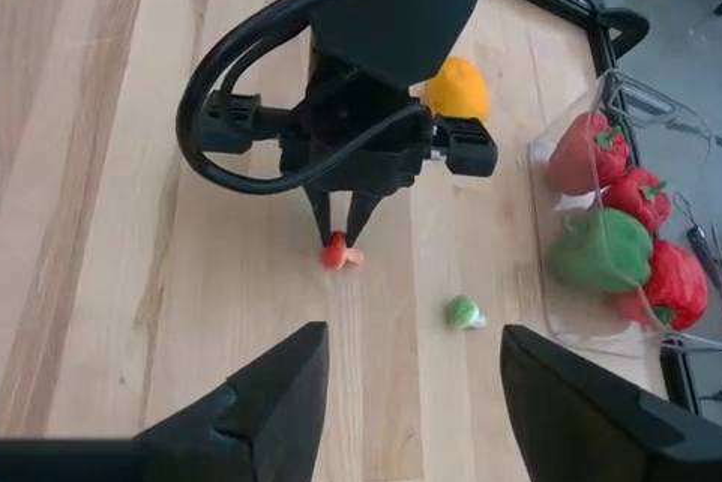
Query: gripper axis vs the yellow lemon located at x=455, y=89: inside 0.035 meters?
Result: no
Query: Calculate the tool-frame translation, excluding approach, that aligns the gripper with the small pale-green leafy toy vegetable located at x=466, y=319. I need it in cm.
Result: right 6.1 centimeters, down 12.7 centimeters
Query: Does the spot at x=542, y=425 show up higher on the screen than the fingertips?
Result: no
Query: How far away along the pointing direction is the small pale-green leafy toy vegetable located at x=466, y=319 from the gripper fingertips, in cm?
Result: 25.0 centimeters
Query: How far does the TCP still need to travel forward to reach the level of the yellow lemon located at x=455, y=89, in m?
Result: 0.367 meters
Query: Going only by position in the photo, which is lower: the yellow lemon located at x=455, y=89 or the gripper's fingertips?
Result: the gripper's fingertips
